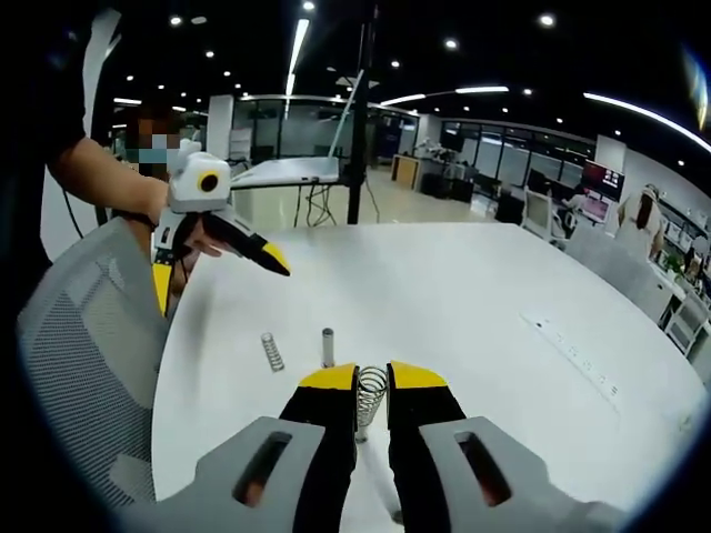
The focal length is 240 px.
Prompt: What depth does the camera see point (327, 311) at? Reply in plain English.
Response: Somewhere near 0.337 m.

Prompt: I need to know if point (478, 338) is closer than 0.2 m to the camera. Write 1 for yes and 0 for no.
Response: 0

Prompt: How far does the camera sit from point (431, 368)? Reply in plain English.
Response: Around 0.261 m.

Prompt: Point (460, 126) further away than point (388, 76)? Write 1 for yes and 0 for no.
Response: 1

Prompt: Point (411, 214) vs point (207, 160), which is nearer the lens? Reply in plain English.
Response: Going with point (207, 160).

Prompt: Find the distance between point (388, 76) and point (431, 368). Reply in plain English.
Response: roughly 5.795 m

